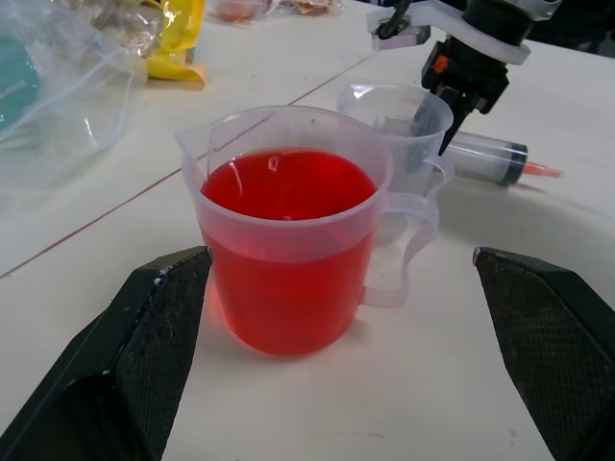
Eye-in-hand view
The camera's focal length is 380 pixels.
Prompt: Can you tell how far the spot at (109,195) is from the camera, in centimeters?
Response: About 29.5 cm.

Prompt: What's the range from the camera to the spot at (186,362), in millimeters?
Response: Roughly 81 mm from the viewpoint.

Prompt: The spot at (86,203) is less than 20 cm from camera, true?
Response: No

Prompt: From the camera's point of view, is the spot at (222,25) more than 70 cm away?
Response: No

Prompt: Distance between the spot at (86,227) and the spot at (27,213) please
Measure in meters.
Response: Straight line: 0.049 m.

